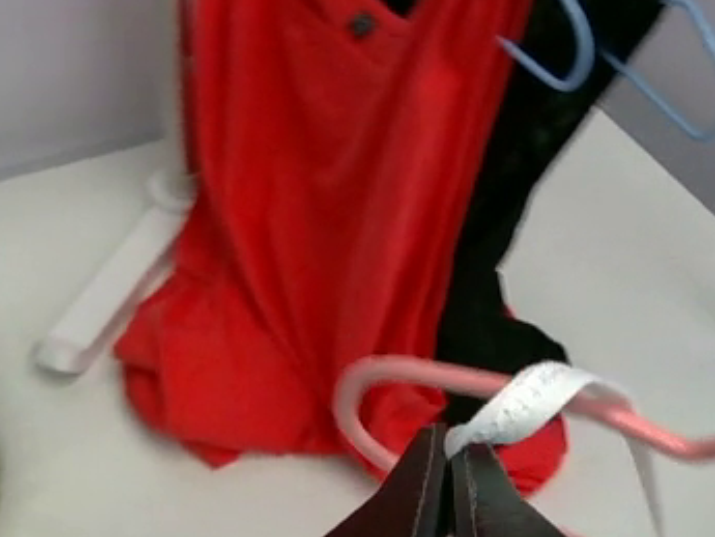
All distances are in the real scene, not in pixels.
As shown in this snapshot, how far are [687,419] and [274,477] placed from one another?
12.15 inches

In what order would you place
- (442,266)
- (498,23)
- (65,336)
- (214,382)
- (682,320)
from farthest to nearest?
1. (682,320)
2. (65,336)
3. (214,382)
4. (442,266)
5. (498,23)

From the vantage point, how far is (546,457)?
52.2 cm

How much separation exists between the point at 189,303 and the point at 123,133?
251 mm

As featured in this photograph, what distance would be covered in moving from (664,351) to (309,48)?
1.164 ft

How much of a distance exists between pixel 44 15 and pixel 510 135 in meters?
0.395

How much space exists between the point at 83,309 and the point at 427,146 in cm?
30.2

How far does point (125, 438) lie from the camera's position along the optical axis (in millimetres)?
541

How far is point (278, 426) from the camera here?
527 millimetres

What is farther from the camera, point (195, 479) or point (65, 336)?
point (65, 336)

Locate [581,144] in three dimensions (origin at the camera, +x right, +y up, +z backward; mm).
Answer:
(222, 123, -802)

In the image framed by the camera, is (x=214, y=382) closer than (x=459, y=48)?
No

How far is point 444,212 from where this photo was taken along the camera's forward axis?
1.400 ft

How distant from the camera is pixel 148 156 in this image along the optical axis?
72.3 cm

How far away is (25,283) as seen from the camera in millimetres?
622

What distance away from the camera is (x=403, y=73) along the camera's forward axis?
0.402 metres

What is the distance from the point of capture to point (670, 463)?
556 mm

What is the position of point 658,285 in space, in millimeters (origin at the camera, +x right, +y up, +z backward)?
(259, -14, -679)

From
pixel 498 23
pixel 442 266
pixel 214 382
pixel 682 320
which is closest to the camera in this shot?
pixel 498 23

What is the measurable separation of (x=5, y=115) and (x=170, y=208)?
0.519ft

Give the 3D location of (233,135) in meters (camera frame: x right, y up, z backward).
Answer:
(-0.078, 0.084, -0.549)

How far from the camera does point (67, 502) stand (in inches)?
19.98

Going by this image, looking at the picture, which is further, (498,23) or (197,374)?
(197,374)
